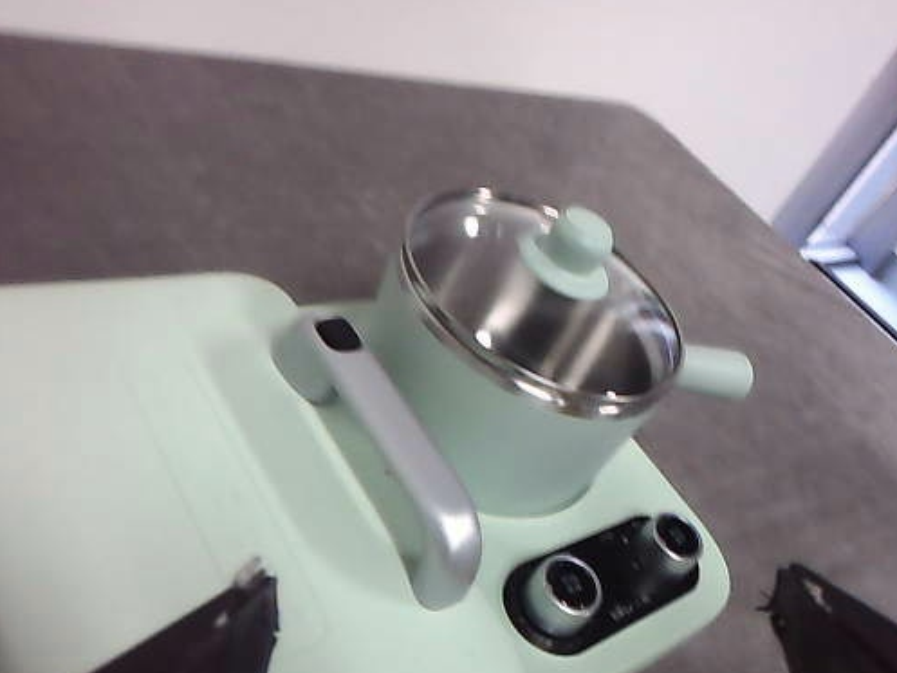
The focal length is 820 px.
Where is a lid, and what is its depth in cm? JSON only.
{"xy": [520, 284], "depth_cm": 39.2}
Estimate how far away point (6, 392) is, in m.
0.306
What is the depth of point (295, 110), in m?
0.715
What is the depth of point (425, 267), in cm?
38.0
